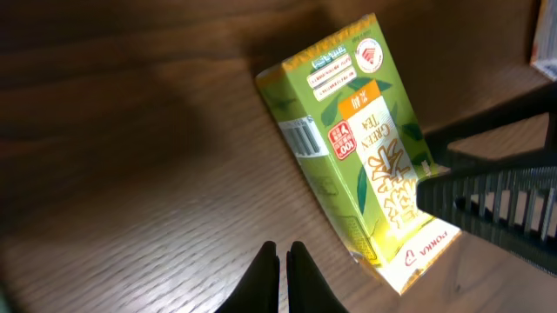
Query: Tell me how far it is between the surface at (50, 36) and the surface at (381, 257). Use inches. Format: JSON
Result: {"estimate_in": 6.9}
Query: I need to know which is nearer the camera, the surface at (457, 295) or the surface at (385, 84). Format: JSON
Result: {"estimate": "surface at (385, 84)"}
Query: Judge whether the surface at (22, 73) lies more than 8 inches away from the camera. Format: JSON
Result: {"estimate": false}
Query: Can you estimate how far the surface at (385, 84) is from the surface at (29, 223), in inches? Format: JSON
Result: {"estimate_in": 6.5}
Query: From where the camera is, is the surface at (381, 257) the more distant one compared to the surface at (29, 223)? Format: JSON
Result: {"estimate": true}
